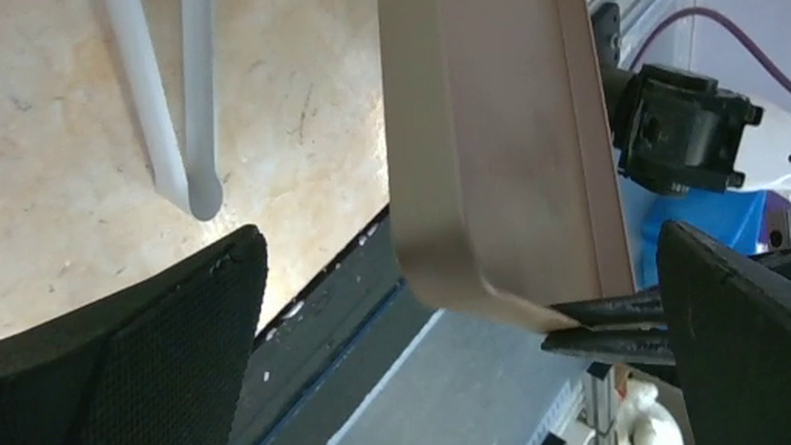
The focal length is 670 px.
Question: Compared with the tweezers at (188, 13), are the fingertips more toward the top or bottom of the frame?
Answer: The fingertips are nearer the bottom of the frame than the tweezers at (188, 13).

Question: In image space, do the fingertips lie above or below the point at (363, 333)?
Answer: The fingertips appear above the point at (363, 333) in the photo.

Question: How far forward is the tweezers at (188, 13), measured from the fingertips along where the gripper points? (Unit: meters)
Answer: 0.131 m ahead.

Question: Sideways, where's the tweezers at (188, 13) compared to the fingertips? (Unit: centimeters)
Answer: Roughly 10.8 cm to the left for the tweezers at (188, 13).

